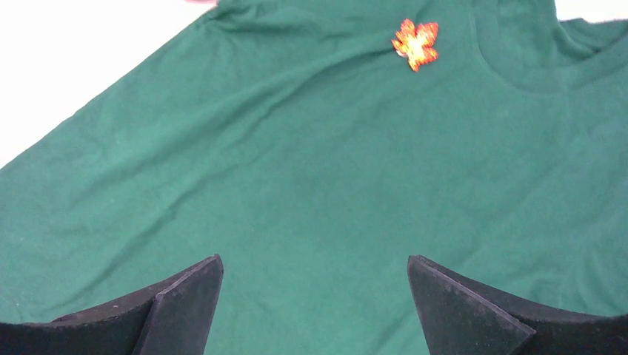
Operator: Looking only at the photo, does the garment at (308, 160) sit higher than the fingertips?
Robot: yes
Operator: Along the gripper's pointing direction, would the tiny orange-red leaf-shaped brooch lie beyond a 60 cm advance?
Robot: no
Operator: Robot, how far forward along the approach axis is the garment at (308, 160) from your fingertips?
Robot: around 15.9 cm
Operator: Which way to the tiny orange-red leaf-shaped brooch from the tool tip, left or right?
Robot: right
